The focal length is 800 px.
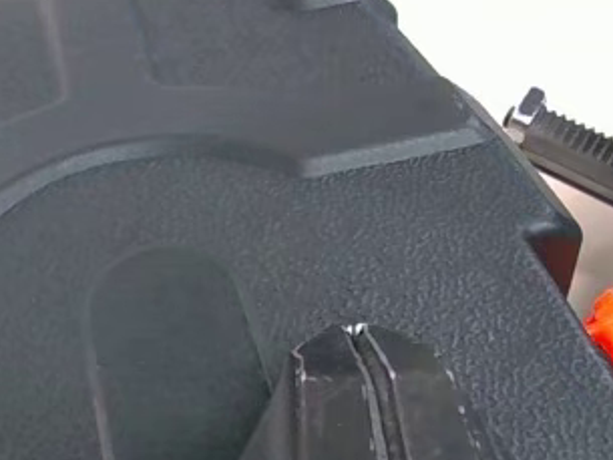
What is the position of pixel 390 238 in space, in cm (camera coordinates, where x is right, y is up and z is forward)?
(1.3, -0.1, 12.3)

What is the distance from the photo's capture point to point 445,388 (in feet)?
0.26

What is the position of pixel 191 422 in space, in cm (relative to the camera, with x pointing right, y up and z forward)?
(-1.4, -2.4, 9.7)

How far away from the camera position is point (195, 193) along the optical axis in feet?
0.42

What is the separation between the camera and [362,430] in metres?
0.07

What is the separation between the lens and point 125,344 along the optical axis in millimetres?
106

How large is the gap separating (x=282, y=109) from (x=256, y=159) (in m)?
0.01

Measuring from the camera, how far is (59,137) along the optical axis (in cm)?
13.4

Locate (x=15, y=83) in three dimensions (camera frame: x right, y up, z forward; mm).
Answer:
(-54, 27, 150)

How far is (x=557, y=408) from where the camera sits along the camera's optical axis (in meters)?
0.11

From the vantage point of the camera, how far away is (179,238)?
0.396ft

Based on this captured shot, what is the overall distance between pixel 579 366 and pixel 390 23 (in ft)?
0.29

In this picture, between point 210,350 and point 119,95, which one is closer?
point 210,350

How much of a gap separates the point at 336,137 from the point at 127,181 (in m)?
0.04

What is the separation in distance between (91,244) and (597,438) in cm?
7.7

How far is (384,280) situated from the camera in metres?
0.12

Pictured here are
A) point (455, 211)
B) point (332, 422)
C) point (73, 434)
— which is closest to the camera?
point (332, 422)

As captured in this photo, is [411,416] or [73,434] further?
[73,434]

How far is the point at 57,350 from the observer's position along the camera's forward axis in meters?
0.10

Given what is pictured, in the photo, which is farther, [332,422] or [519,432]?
[519,432]

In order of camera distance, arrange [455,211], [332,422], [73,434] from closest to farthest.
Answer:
[332,422]
[73,434]
[455,211]

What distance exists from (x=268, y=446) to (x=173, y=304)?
43mm

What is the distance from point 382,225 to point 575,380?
37 millimetres
